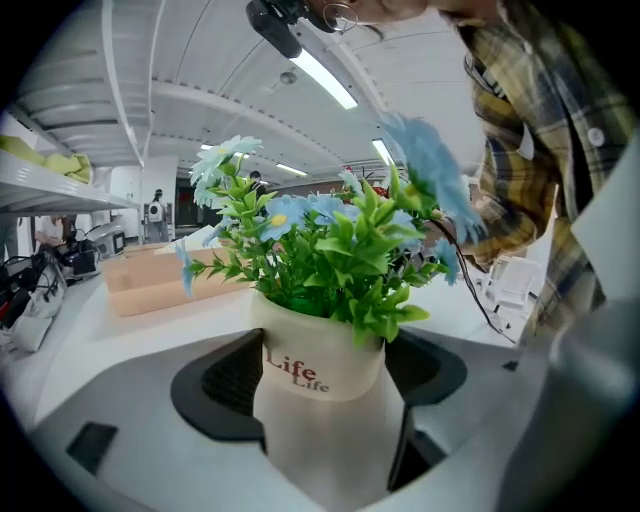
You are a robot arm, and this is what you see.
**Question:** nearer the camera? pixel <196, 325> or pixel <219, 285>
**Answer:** Closer: pixel <196, 325>

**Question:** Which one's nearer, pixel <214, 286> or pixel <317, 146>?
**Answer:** It looks like pixel <214, 286> is nearer.

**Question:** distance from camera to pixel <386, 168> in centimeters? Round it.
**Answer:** 385 centimetres.

